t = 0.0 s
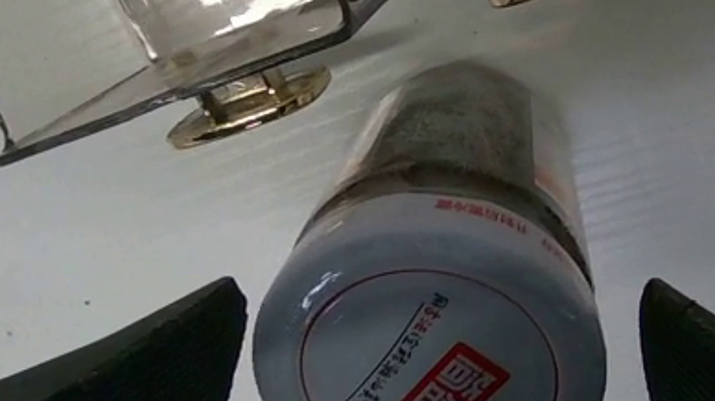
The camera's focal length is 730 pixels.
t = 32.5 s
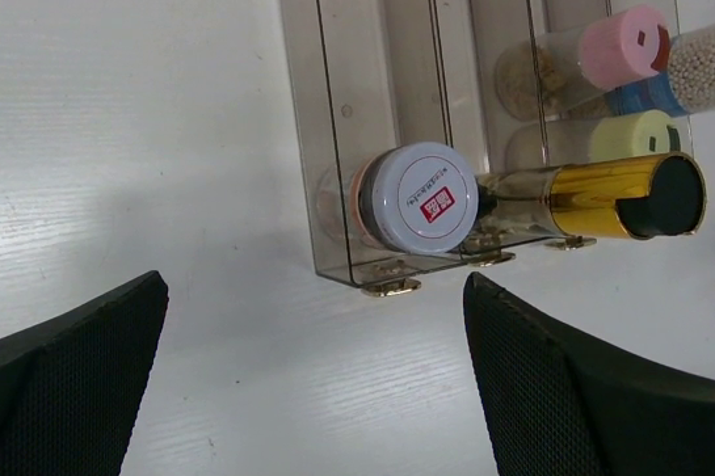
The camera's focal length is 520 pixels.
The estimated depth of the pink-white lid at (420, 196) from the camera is 0.27 metres.
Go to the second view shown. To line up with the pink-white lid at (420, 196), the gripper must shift right.
